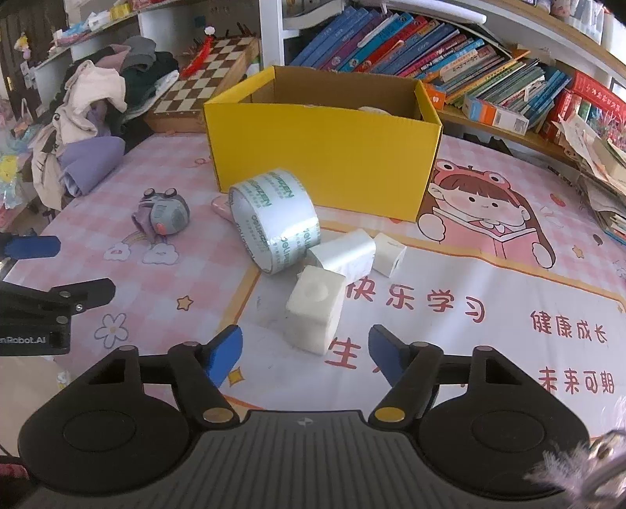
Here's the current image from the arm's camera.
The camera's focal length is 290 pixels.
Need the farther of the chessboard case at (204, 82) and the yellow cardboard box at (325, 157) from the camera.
chessboard case
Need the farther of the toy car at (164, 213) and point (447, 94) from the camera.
point (447, 94)
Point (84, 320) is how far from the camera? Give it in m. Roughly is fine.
0.22
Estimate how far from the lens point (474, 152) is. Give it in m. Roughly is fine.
0.44
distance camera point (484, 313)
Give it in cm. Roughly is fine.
23
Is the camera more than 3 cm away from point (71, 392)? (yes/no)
Yes
